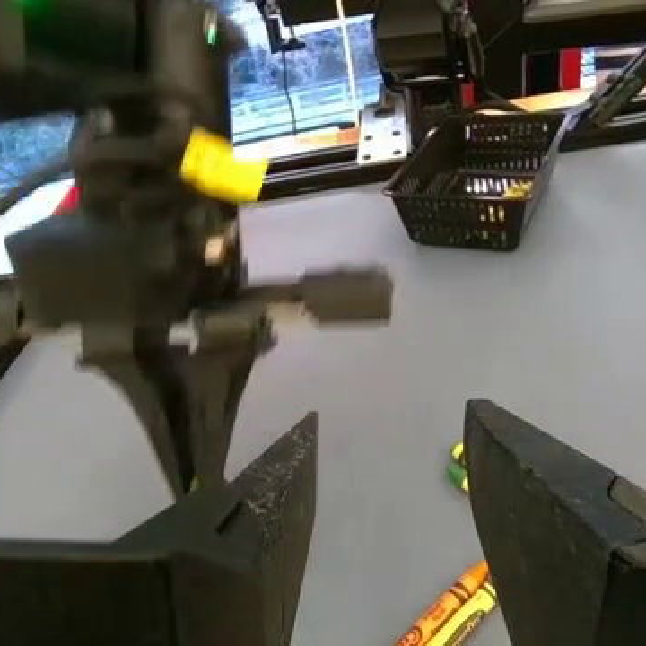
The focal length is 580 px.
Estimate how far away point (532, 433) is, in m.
0.088
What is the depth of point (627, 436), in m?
0.290
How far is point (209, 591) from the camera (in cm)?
4.9
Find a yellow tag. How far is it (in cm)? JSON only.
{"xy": [225, 178], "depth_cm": 21.8}
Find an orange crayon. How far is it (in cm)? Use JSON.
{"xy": [472, 580], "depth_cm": 24.2}
